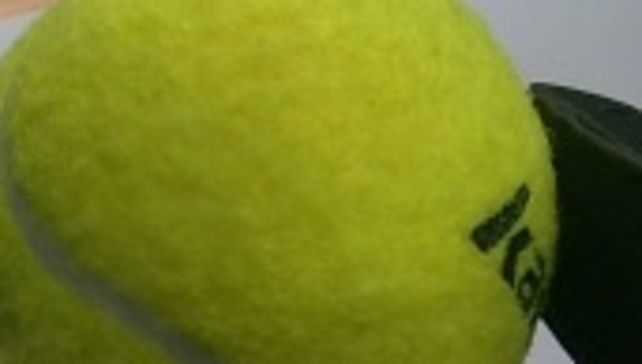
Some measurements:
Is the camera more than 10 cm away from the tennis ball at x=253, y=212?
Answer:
No
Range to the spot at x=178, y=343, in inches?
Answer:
2.4 in
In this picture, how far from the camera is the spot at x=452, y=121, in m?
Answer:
0.067 m
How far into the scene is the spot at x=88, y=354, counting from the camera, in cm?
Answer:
6.4 cm
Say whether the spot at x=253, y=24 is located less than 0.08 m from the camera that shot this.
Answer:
Yes
